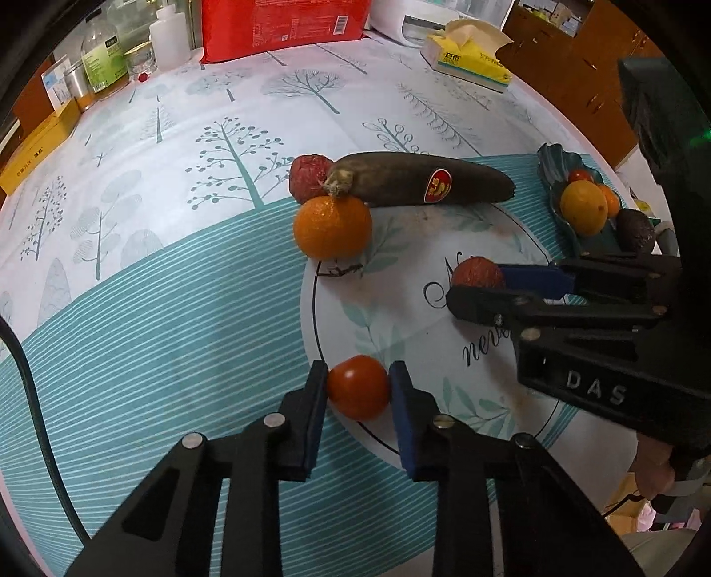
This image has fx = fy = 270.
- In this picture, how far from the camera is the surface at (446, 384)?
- I'd say 136 mm.
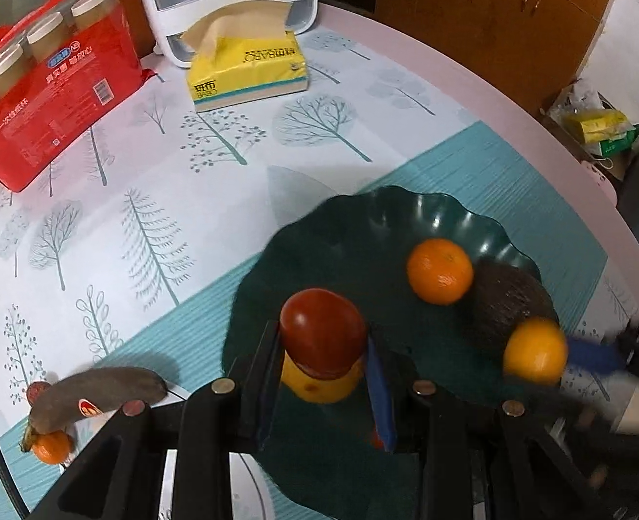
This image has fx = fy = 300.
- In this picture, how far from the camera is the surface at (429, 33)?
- I'd say 1380 mm.
